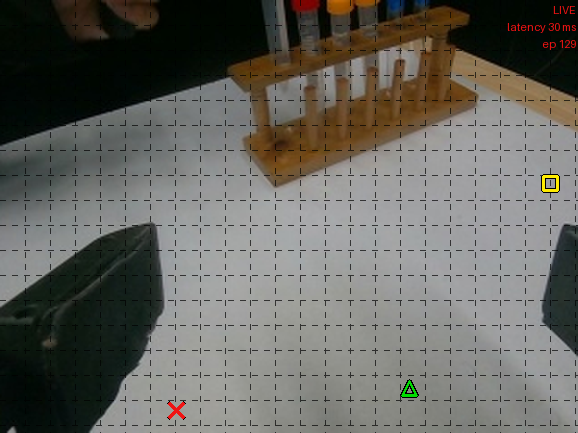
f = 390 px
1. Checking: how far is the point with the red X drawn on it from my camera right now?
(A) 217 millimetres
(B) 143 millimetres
A
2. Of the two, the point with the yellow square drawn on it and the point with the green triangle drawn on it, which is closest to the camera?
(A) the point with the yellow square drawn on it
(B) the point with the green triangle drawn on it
B
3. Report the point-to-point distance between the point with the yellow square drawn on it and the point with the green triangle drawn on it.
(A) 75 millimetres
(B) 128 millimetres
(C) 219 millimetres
C
